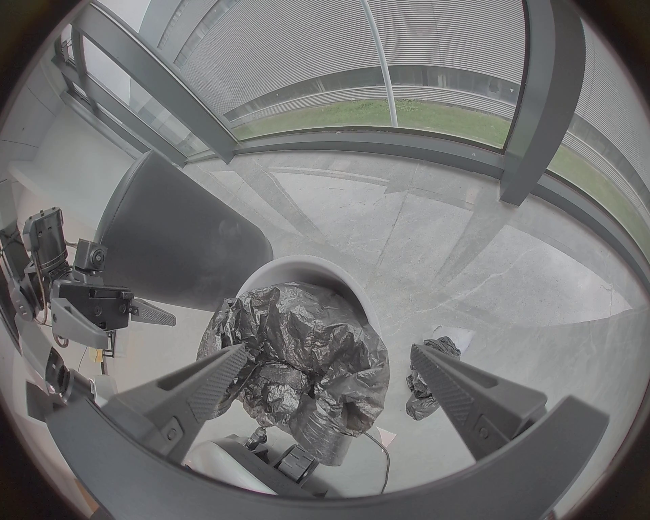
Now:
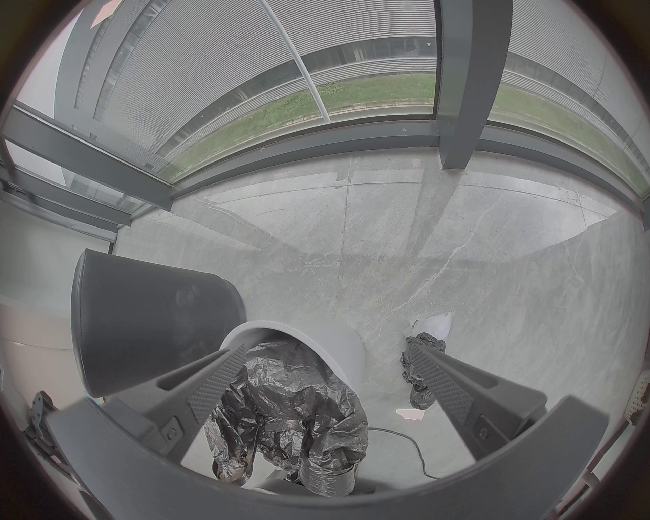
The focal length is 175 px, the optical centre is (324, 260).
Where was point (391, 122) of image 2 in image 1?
[463, 144]
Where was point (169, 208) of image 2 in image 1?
[228, 161]
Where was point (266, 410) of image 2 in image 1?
[276, 348]
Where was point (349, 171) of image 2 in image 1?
[413, 175]
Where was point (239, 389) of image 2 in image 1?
[258, 315]
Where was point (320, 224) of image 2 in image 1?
[373, 212]
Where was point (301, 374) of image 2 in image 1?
[335, 313]
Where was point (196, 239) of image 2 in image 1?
[247, 194]
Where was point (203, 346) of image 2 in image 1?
[224, 280]
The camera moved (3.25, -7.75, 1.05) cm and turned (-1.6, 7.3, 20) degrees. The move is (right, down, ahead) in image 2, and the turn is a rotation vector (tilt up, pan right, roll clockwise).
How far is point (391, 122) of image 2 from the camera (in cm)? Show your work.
Match in image 1: (463, 144)
Lens distortion: too large to triangulate
Depth by eye ~ 37.4 cm
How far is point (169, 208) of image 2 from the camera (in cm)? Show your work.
Match in image 1: (228, 161)
Lens distortion: too large to triangulate
Depth by eye ~ 86.6 cm
